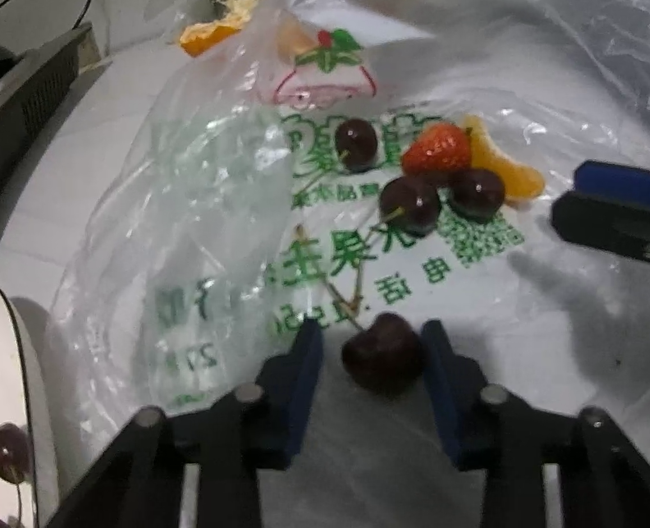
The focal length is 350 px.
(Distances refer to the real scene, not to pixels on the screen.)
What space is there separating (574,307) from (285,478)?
142 millimetres

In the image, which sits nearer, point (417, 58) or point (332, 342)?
point (332, 342)

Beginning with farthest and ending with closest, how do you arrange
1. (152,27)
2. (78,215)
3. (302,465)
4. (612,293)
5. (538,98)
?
(152,27) > (78,215) > (538,98) > (612,293) > (302,465)

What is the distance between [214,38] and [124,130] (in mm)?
112

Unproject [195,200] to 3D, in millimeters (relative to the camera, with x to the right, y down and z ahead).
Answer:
(-55, -26, 135)

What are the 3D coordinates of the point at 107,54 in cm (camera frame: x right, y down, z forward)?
(-38.7, -34.0, 41.8)

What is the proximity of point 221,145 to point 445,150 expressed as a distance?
4.20 inches

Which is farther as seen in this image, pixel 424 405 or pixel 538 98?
pixel 538 98

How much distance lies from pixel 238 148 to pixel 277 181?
0.076ft

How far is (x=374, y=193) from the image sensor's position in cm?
17.7

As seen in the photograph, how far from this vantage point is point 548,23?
11.1 centimetres

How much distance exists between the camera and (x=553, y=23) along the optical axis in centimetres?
11.0

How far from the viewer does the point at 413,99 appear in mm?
184

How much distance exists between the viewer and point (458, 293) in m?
0.14

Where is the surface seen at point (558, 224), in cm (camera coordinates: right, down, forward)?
(7.8, -1.3, 9.7)

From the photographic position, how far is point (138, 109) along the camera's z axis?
26.2cm

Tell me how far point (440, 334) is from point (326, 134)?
0.433 feet

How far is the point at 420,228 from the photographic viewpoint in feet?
0.50

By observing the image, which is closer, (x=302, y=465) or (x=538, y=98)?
(x=302, y=465)

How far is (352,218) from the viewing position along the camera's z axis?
166mm

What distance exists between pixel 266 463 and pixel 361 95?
0.16 meters

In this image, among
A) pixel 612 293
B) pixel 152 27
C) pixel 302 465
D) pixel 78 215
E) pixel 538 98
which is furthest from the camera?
pixel 152 27

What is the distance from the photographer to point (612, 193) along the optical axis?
100 mm
